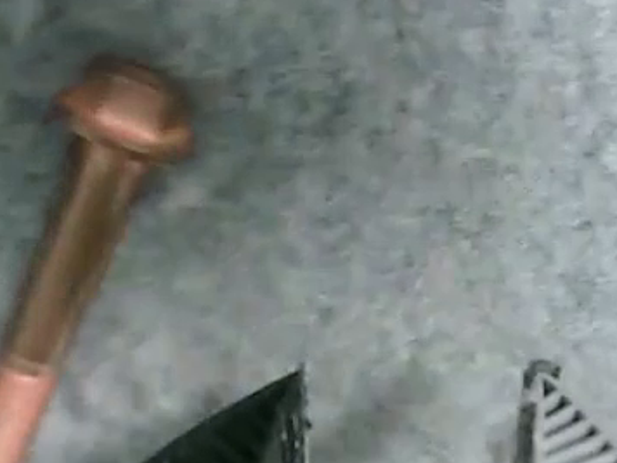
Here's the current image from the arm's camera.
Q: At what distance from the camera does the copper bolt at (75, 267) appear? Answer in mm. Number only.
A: 121
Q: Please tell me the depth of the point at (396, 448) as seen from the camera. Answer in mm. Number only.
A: 172
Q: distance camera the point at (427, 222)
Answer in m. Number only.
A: 0.148
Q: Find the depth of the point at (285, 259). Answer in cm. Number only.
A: 14.0
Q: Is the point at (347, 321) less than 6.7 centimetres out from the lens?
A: No.
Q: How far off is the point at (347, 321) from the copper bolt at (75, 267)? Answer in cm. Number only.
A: 5.4
